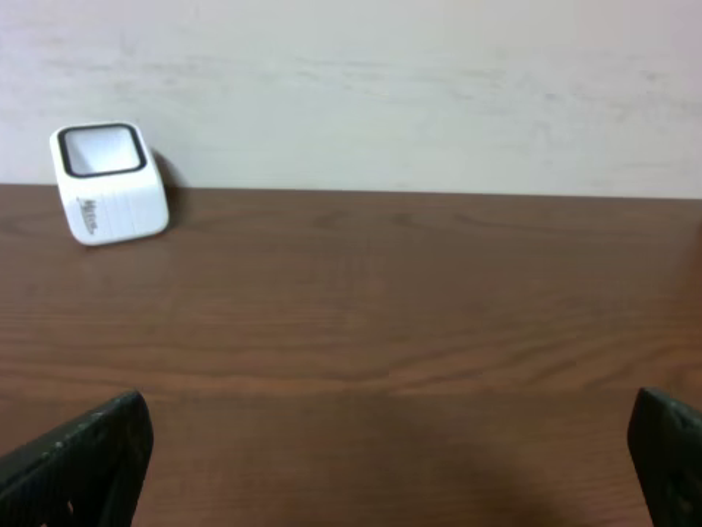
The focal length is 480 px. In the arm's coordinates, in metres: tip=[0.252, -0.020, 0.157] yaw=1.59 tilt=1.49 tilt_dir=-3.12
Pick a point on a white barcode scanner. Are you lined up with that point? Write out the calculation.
White barcode scanner: at (111, 188)
Going straight down, the gripper lands: below the image
Error right in the image ~ -0.256 m
Error up in the image ~ 0.351 m
Image right, in the arm's axes = (cos(yaw), sin(yaw)) = (cos(1.59), sin(1.59)) = (-0.019, 1.000)
Image up, in the arm's axes = (-sin(yaw), cos(yaw)) = (-1.000, -0.019)
Move = error right * image right + error up * image up = -0.256 * (-0.019, 1.000) + 0.351 * (-1.000, -0.019) = (-0.346, -0.263) m
New position = tip + move = (0.252, -0.020) + (-0.346, -0.263) = (-0.094, -0.283) m
Length of the move = sqrt((-0.346)**2 + (-0.263)**2) = 0.435 m
Lined up (within 0.02 m)? 0.435 >= 0.02, so no
